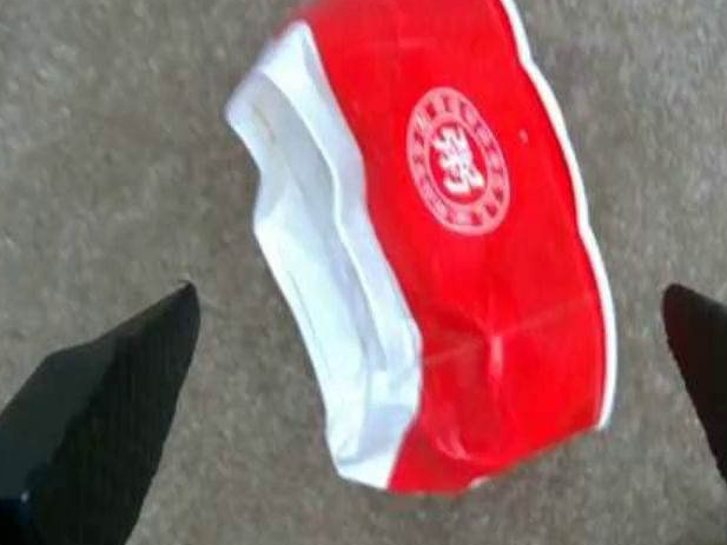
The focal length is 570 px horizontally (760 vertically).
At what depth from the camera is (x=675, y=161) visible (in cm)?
33.0

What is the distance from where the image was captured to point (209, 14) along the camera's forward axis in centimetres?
29.8

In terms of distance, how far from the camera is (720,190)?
0.332 m

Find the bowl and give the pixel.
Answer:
[481,213]

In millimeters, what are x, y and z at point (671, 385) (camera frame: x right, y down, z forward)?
(176, 48, 316)

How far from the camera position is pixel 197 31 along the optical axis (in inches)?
11.68

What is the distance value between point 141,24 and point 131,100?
0.030 meters

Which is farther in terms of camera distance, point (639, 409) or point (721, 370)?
point (639, 409)

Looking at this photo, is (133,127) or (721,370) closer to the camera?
(721,370)

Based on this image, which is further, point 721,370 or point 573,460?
point 573,460

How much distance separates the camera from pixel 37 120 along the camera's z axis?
283 millimetres

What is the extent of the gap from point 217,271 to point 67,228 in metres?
0.071

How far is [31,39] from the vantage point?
0.286 meters

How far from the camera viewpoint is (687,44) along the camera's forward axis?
33.8 cm

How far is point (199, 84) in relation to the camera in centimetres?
29.4

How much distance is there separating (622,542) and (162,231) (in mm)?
273

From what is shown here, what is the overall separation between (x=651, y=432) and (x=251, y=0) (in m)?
0.279

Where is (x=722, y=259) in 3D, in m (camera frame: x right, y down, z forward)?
(0.213, -0.006, 0.328)
